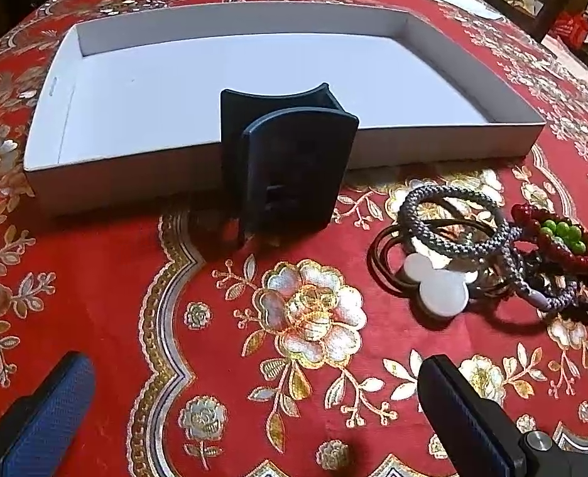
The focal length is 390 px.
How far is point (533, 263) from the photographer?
0.184 m

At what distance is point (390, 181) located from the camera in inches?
8.59

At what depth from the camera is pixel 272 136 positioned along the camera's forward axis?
0.461 feet

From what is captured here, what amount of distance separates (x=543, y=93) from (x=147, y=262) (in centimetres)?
46.7

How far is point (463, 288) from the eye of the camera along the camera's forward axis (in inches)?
6.52

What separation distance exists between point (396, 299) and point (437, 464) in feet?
0.245

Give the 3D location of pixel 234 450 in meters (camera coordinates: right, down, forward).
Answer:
(-0.019, 0.074, 0.120)

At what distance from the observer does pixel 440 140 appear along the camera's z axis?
217mm

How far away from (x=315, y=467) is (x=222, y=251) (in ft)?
0.329

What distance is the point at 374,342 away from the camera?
154 millimetres

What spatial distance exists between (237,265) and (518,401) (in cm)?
14.4

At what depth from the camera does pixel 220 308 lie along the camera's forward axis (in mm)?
154

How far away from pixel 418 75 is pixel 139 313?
0.994 feet

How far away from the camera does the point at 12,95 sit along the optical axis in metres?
0.245

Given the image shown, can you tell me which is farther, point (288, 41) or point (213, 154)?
point (288, 41)

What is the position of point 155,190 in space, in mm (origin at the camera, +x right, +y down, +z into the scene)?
(-68, -24, 182)

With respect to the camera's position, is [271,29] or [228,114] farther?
[271,29]

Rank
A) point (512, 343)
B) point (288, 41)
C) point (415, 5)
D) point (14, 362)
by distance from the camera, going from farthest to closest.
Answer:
1. point (415, 5)
2. point (288, 41)
3. point (512, 343)
4. point (14, 362)

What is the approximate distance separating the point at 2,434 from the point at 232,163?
5.47 inches

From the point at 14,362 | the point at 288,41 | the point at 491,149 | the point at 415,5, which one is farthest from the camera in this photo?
the point at 415,5

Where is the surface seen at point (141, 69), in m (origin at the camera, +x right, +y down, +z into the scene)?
(-0.118, -0.136, 0.270)

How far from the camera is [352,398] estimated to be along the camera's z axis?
13.8 centimetres

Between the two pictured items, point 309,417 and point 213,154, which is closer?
point 309,417
